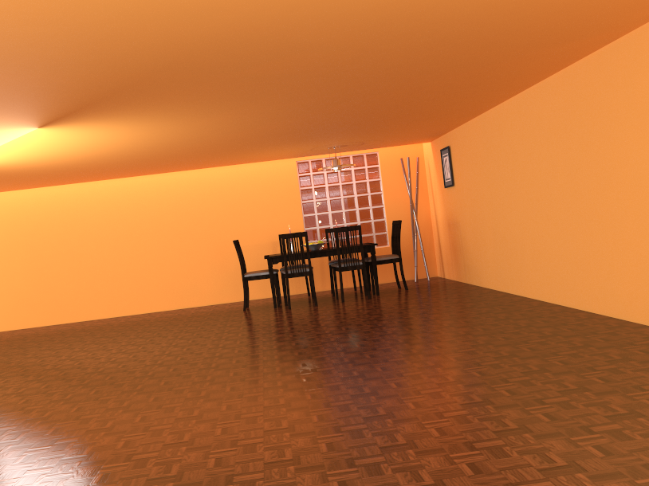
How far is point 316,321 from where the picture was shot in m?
6.26

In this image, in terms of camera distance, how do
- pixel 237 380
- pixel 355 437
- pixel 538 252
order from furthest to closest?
pixel 538 252
pixel 237 380
pixel 355 437

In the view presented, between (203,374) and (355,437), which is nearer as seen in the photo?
(355,437)

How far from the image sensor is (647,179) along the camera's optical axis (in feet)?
13.5

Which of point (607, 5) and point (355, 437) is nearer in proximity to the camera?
point (355, 437)

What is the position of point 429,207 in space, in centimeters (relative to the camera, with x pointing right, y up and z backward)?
(137, 46, -931)

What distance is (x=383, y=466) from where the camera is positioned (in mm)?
2361

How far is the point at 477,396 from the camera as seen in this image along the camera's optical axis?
312cm

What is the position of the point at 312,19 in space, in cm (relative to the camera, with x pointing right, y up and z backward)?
(-5, 96, -306)

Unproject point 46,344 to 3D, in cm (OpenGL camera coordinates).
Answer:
(-275, -101, -690)

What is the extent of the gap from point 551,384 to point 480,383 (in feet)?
1.06

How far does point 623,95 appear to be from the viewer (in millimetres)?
4264

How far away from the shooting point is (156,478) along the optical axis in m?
2.49

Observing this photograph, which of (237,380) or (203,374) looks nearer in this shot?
(237,380)

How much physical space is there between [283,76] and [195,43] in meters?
0.98

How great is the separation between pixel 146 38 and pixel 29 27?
0.50 m

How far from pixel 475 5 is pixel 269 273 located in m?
4.95

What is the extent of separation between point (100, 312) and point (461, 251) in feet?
15.0

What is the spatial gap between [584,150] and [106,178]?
5.64 m

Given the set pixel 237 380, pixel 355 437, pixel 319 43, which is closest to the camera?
pixel 355 437

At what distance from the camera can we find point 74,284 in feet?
29.2

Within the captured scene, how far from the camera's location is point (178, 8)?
8.84ft

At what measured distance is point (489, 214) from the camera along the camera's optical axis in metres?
6.95
